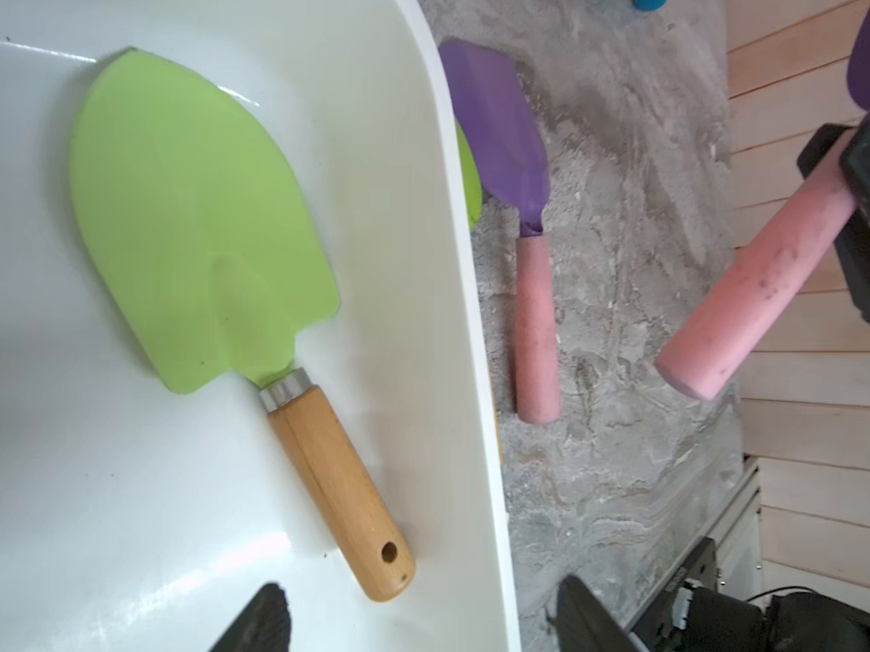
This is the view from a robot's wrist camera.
Input: Estimate the true distance between the purple plastic shovel at (490, 104) and the pink handle at (701, 357).
Output: 0.154m
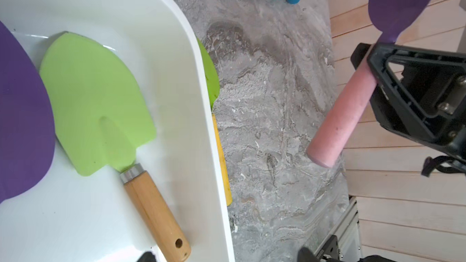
Input: Estimate the true distance between the wooden handle at (149, 203) and the pink handle at (355, 90).
Output: 0.180m
